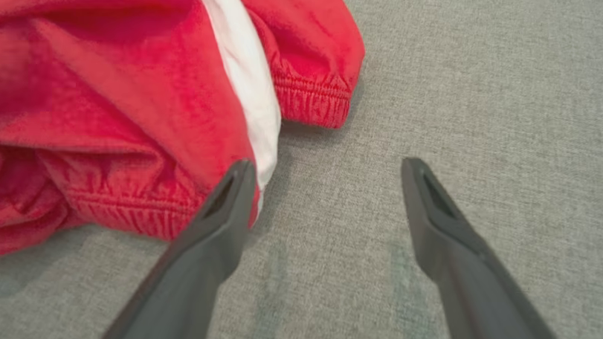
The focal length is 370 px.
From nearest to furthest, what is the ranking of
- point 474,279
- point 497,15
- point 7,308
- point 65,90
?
point 474,279
point 65,90
point 7,308
point 497,15

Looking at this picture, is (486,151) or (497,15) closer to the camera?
(486,151)

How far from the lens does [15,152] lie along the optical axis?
0.13 metres

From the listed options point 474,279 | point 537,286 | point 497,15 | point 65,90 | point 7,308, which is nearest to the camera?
point 474,279

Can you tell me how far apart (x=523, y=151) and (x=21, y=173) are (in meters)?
0.21

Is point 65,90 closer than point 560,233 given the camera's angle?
Yes

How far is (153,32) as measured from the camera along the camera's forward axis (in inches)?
5.12

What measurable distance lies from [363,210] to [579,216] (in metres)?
0.09

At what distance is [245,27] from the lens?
5.33 inches

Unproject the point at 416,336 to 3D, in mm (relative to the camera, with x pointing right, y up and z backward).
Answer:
(41, -60, -135)

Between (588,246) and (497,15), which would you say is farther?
(497,15)

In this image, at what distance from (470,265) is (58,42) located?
0.13m

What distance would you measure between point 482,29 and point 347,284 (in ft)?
0.56

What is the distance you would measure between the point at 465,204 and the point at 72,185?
153 mm

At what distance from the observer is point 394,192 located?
0.528 feet

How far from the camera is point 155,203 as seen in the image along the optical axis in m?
0.13

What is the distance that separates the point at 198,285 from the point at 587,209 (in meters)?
0.16

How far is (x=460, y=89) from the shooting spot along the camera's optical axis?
0.18 metres

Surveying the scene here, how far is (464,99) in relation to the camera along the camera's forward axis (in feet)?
0.60

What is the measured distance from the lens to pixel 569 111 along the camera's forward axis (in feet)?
0.57

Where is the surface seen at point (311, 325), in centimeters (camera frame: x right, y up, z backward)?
(0.4, -5.8, -14.1)

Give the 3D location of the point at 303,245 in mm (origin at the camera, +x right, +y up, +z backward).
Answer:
(1, -31, -154)

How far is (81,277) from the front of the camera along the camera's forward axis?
159 mm
